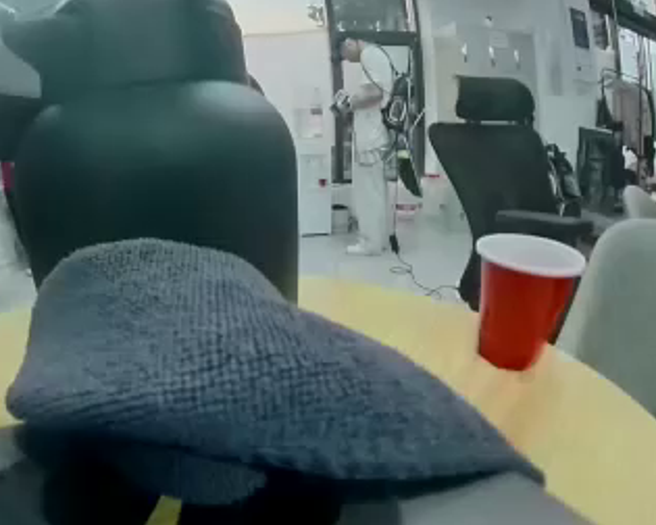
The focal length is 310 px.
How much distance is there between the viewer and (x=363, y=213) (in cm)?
247.4

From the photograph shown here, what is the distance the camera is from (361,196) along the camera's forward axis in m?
2.432

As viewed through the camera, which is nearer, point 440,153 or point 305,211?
point 440,153

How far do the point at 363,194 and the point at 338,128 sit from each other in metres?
1.176

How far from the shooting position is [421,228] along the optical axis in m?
3.198

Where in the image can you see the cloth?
(219,365)

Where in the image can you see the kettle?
(146, 136)

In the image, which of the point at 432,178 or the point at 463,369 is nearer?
the point at 463,369

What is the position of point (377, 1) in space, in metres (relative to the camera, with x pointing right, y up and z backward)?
(0.732, 2.635, -2.866)

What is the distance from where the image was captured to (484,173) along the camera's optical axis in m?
1.122

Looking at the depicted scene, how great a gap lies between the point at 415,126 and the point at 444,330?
11.467 ft

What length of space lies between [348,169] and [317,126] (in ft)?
2.313

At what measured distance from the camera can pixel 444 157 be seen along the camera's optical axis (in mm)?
1103

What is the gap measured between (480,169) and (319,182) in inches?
75.29

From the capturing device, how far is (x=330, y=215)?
300.0cm

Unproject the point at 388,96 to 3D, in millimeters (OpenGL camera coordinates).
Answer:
(479, 1130, -2169)

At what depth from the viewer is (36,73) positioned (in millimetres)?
111

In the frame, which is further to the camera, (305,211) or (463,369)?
(305,211)

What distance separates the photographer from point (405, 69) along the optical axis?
10.427ft
